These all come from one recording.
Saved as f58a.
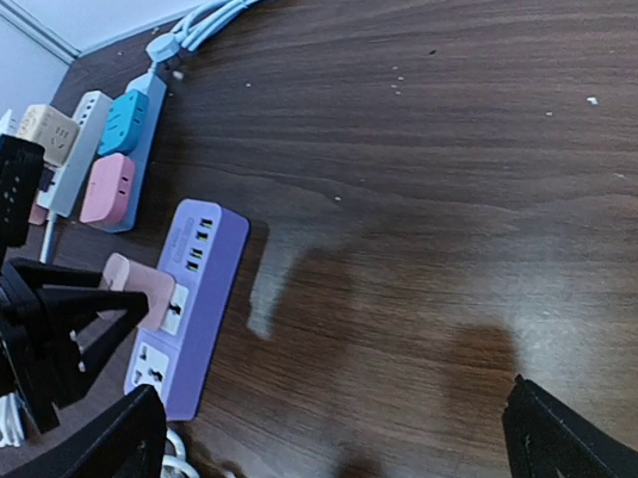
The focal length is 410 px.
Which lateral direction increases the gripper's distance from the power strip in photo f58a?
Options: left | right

right

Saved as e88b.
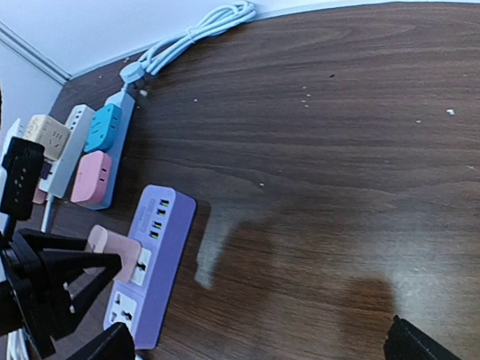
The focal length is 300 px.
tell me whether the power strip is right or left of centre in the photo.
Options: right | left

left

